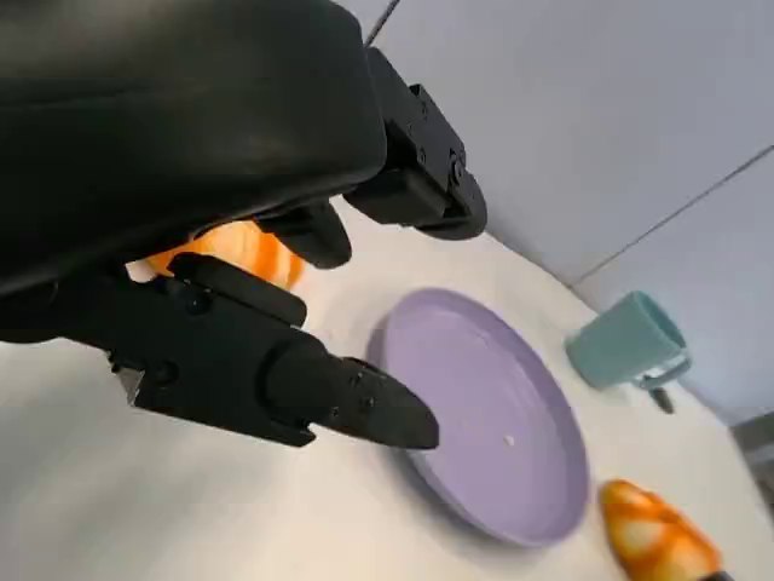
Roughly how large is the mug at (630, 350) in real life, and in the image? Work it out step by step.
True size ≈ 11.2 cm
Opposite edges: (588, 382), (671, 322)
Size in the image = √((671 − 588)² + (382 − 322)²) = 102 px
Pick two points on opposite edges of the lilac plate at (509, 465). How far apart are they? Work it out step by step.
True size ≈ 20.0 cm
Opposite edges: (402, 299), (561, 538)
Size in the image = √((561 − 402)² + (538 − 299)²) = 287 px
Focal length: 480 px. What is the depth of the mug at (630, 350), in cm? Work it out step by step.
Depth = focal length × true size ÷ size in the image = 480 × 11.2 ÷ 102 = 52.7 cm
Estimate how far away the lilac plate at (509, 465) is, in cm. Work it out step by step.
Depth = focal length × true size ÷ size in the image = 480 × 20.0 ÷ 287 = 33.4 cm
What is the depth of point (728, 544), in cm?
50.8
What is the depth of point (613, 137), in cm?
52.9
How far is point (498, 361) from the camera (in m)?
0.425
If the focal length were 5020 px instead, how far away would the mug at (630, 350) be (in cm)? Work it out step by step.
Depth = focal length × true size ÷ size in the image = 5020 × 11.2 ÷ 102 = 551.2 cm
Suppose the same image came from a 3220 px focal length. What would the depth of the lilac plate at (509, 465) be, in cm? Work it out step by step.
Depth = focal length × true size ÷ size in the image = 3220 × 20.0 ÷ 287 = 224.4 cm
